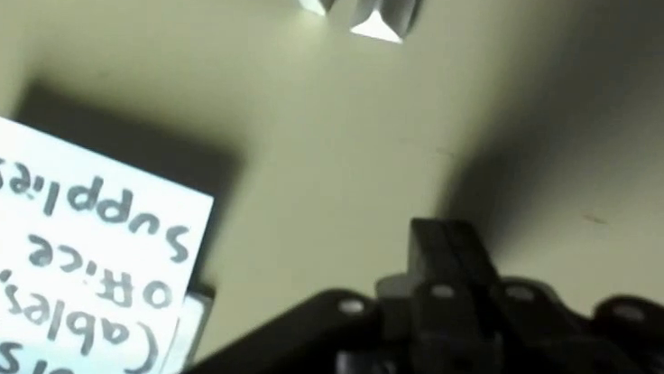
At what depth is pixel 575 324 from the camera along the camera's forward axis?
0.117 m

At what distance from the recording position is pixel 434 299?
12.3 cm

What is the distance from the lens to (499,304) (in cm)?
12.4

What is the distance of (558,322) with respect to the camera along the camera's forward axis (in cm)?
11.7

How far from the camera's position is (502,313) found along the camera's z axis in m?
0.122
